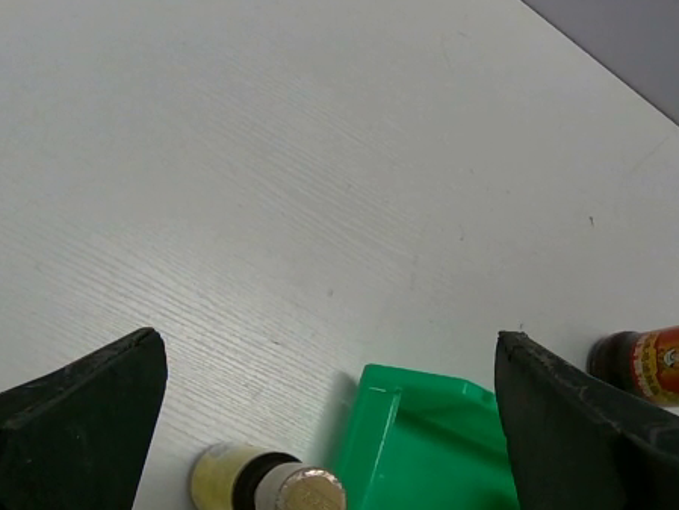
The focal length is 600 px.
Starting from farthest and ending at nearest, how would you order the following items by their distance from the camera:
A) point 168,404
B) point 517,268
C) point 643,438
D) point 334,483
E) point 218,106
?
point 517,268, point 218,106, point 168,404, point 334,483, point 643,438

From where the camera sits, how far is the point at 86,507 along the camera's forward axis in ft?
0.345

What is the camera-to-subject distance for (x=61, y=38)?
37.9 cm

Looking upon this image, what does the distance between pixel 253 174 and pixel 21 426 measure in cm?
32.7

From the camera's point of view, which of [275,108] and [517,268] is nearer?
[275,108]

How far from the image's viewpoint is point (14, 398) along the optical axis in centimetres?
9.7

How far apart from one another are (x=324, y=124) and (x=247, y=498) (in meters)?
0.279

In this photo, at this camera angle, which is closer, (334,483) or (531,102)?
(334,483)

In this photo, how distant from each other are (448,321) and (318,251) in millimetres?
108

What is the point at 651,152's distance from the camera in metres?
0.570

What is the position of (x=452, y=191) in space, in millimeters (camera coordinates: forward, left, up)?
(464, -88, 49)

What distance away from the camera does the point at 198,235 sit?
1.235 feet

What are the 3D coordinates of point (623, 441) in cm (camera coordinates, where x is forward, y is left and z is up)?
(7.8, -3.8, -2.5)

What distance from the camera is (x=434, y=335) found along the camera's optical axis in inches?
16.60

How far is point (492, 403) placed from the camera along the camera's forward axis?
13.19 inches

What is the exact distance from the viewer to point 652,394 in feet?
1.373

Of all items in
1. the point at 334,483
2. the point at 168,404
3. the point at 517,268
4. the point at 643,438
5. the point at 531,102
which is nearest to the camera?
the point at 643,438

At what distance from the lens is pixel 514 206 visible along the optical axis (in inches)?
19.06

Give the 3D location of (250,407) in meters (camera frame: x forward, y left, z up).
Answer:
(0.358, 0.054, -0.093)

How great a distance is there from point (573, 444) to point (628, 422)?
12 millimetres

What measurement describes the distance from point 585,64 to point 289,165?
33.3cm

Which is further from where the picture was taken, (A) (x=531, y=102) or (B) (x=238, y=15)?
(A) (x=531, y=102)

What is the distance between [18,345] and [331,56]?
29.4 centimetres
